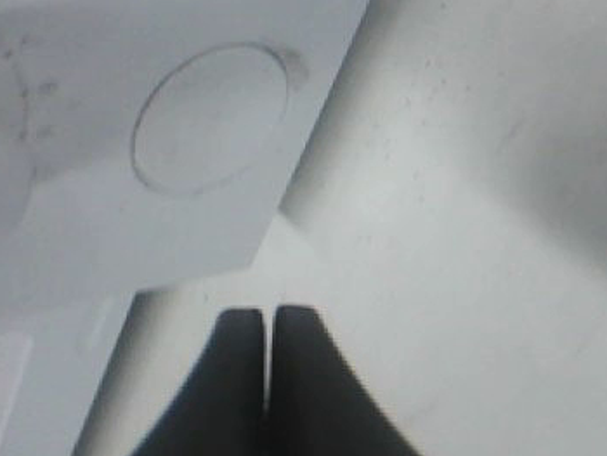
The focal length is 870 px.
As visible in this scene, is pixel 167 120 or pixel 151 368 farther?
pixel 151 368

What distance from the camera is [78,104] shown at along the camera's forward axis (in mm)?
140

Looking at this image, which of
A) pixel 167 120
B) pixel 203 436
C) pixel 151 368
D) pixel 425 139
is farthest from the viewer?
pixel 151 368

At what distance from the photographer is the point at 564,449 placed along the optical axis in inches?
6.69

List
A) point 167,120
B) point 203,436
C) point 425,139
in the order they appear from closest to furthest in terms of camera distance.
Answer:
point 203,436, point 167,120, point 425,139

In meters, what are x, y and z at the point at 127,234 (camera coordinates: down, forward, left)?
(0.001, 0.171, 0.035)

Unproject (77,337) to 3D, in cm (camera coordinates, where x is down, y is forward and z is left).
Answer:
(2.4, 19.6, 5.1)

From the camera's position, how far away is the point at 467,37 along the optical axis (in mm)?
173

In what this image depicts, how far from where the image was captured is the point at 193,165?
0.551 ft

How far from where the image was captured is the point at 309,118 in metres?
0.180

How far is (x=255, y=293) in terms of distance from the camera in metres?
0.232

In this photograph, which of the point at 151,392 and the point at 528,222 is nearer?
the point at 528,222

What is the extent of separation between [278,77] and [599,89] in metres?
0.058

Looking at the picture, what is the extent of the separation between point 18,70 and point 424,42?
88 millimetres

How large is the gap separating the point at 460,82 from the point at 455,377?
0.061 meters

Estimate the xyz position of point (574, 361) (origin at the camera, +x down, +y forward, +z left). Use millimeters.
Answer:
(24, 166, -50)

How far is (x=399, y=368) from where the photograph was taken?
19.8 centimetres

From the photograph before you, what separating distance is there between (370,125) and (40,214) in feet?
0.256

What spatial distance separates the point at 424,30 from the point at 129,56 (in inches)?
2.73

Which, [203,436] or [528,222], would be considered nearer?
[203,436]

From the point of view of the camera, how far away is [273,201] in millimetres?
194

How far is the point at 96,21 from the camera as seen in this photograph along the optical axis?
0.430 feet
